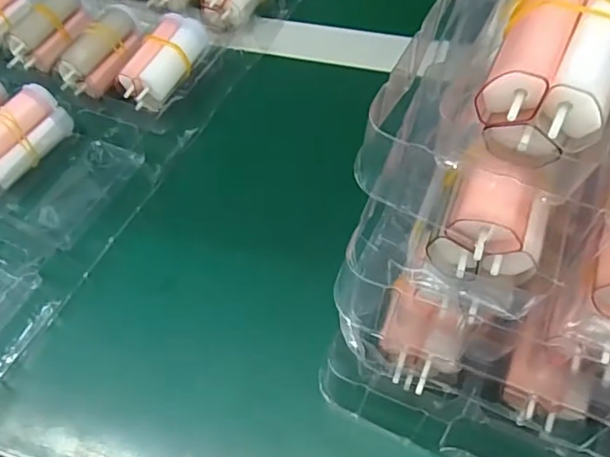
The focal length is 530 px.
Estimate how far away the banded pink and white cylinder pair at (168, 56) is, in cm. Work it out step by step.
Edge pixels: (203, 25), (135, 108)
Actual span ≈ 7.0 cm
Span in the image = sqrt((203 - 135)^2 + (108 - 25)^2) = 107 px
Distance = focal length * actual span / span in the image = 530 * 7.0 / 107 = 34.7 cm
